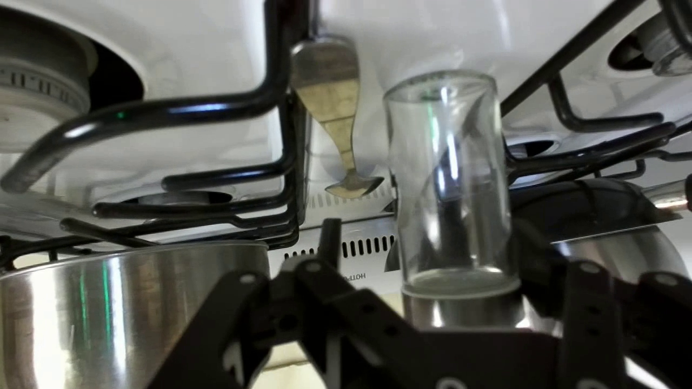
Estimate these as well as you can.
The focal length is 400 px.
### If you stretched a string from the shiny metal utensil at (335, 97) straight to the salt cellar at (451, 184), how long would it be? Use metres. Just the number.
0.05

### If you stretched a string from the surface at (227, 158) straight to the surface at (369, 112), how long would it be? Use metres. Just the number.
0.11

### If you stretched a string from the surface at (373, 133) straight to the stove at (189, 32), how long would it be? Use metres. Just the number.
0.10

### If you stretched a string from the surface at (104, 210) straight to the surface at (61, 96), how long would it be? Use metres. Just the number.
0.05

